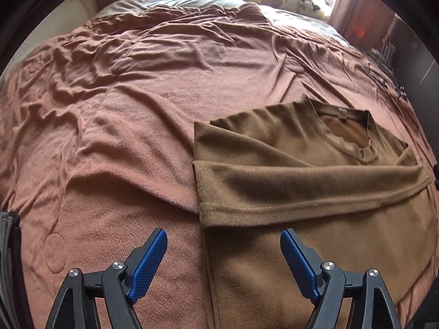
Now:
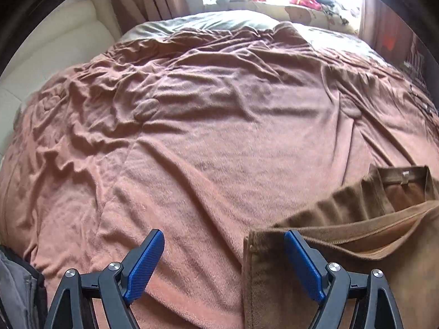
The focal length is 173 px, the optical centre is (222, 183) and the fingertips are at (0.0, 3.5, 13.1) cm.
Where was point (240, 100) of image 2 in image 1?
[199, 56]
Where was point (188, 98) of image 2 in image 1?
[157, 55]
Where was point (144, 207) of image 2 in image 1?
[119, 122]
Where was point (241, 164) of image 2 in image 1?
[195, 93]
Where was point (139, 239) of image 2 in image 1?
[113, 141]
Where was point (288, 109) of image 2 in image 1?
[238, 63]
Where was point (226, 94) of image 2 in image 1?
[188, 52]
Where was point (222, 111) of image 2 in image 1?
[184, 64]
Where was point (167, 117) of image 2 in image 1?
[140, 69]
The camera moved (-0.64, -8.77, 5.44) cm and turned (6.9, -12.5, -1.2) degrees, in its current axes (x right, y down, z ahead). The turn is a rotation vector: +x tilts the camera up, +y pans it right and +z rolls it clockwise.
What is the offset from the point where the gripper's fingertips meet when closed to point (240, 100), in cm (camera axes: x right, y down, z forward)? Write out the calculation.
Same point in image 1: (199, 56)
Lens distortion: too large to triangulate
Estimated depth ≈ 25.5 cm
Right of the camera ≈ 3.0 cm
Down from the camera ≈ -13.4 cm
From the fingertips = (right, down, depth) − fingertips = (3.0, -13.4, 25.5) − (0.0, 3.5, 13.1) = (3.0, -16.9, 12.4) cm
Is that point where the fingertips would close? no
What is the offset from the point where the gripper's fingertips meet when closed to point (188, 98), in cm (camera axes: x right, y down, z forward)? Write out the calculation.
Same point in image 1: (157, 55)
Lens distortion: too large to triangulate
Estimated depth ≈ 26.7 cm
Right of the camera ≈ -5.8 cm
Down from the camera ≈ -14.5 cm
From the fingertips = (right, down, depth) − fingertips = (-5.8, -14.5, 26.7) − (0.0, 3.5, 13.1) = (-5.8, -18.0, 13.6) cm
Is that point where the fingertips would close? no
